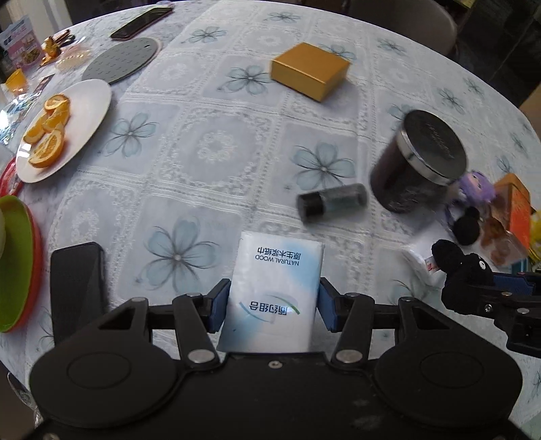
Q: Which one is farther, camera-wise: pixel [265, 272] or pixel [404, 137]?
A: pixel [404, 137]
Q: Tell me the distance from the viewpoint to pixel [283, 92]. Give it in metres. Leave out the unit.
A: 0.319
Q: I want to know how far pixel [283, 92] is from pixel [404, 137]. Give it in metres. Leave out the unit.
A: 0.196
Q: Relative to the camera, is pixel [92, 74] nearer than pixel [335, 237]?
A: no
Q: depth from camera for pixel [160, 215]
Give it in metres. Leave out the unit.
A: 0.243
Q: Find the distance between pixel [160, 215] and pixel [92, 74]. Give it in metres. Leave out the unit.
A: 0.358
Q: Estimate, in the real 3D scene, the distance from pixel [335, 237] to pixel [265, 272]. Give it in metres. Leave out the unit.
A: 0.135
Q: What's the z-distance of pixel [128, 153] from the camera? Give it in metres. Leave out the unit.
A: 0.266
